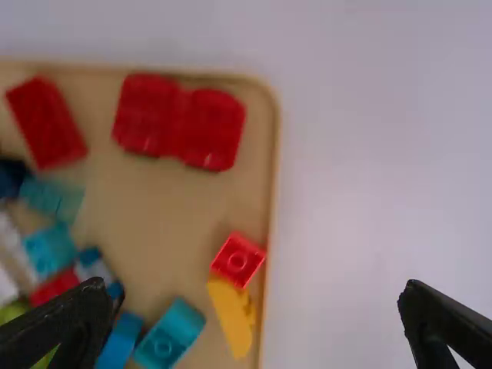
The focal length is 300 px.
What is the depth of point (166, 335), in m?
0.236
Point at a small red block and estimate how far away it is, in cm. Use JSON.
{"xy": [238, 260], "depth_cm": 23.1}
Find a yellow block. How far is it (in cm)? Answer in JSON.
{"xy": [230, 317], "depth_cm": 22.2}
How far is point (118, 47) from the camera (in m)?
0.239
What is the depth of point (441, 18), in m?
0.232
